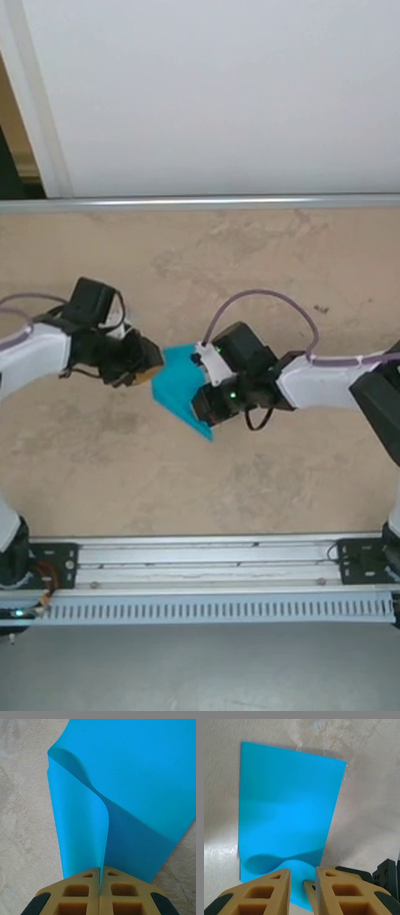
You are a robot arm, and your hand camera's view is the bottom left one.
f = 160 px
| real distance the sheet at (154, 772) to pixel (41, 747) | 8.9cm |
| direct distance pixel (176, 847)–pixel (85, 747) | 7.8cm |
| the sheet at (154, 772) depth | 8.0cm |
